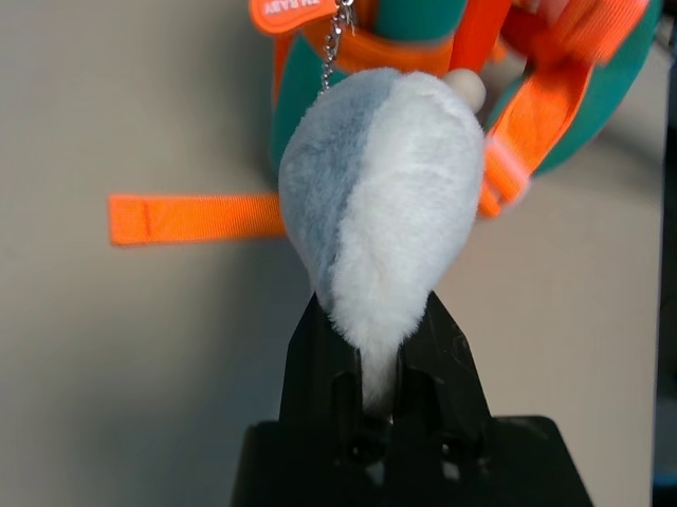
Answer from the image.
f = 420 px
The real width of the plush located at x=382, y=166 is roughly 4.1 centimeters.
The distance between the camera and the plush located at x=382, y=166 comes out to 8.7 centimeters.
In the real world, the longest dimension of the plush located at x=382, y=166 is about 6.8 centimeters.
